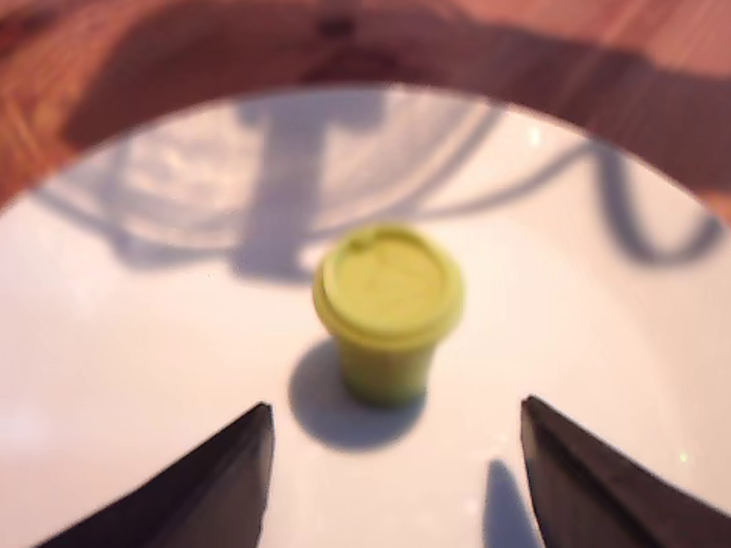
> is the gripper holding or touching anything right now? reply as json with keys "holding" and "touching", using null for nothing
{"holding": null, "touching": null}
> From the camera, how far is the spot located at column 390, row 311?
5.1 in.
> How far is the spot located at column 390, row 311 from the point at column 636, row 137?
5.5 in.
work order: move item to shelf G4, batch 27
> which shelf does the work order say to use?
shelf G4
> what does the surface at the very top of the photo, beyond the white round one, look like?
it's reddish-brown with streaks that look like wood grain.
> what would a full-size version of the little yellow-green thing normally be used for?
holding a takeaway drink
